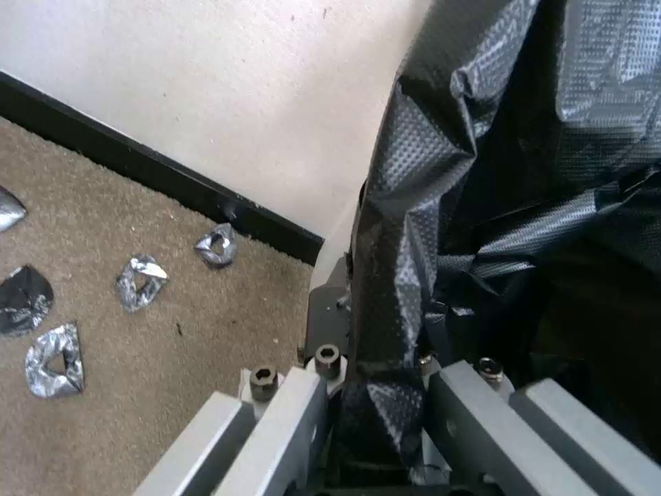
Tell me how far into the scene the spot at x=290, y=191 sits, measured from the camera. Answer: about 491 millimetres
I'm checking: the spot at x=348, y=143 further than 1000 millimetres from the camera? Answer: no
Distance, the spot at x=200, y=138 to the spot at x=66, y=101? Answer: about 163 millimetres
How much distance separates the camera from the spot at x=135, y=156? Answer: about 453 millimetres
